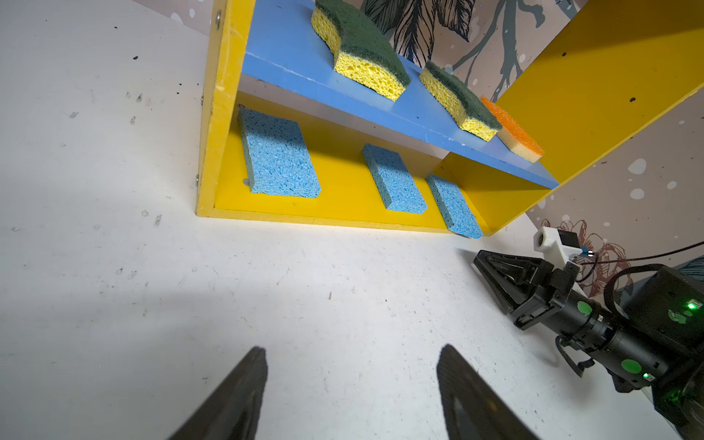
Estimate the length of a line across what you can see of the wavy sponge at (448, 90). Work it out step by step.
Actual span ≈ 12.2 cm
Opposite edges: (425, 64), (491, 138)
Span in pixels = √((491 - 425)² + (138 - 64)²) = 99 px
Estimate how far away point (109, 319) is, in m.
0.154
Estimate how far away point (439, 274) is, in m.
0.348
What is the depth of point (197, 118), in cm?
29.1
